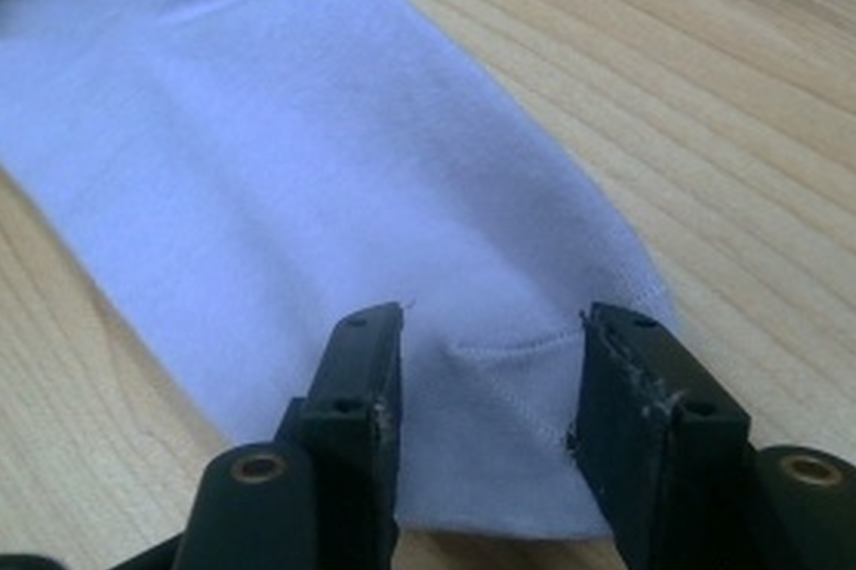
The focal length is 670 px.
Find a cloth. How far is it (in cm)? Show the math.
Location: (284, 171)
Edge pixels: (158, 354), (471, 62)
Span in the image = √((471 - 158)² + (354 - 62)²) = 428 px
True span ≈ 7.3 cm
Depth = focal length × true span / span in the image = 670 × 7.3 / 428 = 11.4 cm
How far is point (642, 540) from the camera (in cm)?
7.5
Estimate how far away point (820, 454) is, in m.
0.070
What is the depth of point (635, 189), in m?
0.125
